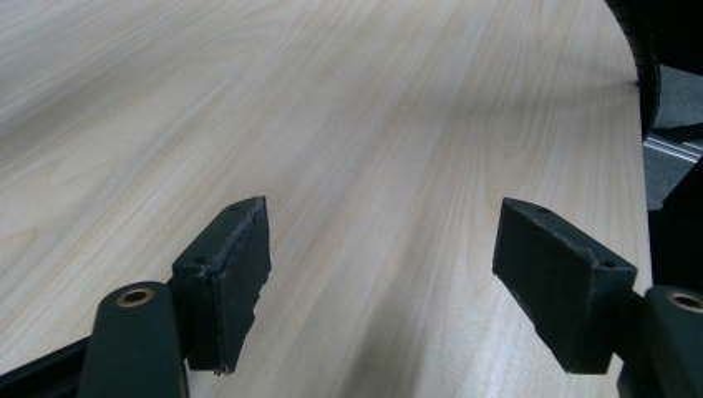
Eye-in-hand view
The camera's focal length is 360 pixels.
Give the pixel coordinates of the tabletop. Write 'missing' for anything that's not in the picture. (332, 125)
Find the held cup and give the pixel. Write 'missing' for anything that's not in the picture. missing
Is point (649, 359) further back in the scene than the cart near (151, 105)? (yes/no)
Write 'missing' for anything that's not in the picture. missing
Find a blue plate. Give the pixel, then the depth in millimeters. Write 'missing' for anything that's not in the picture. missing
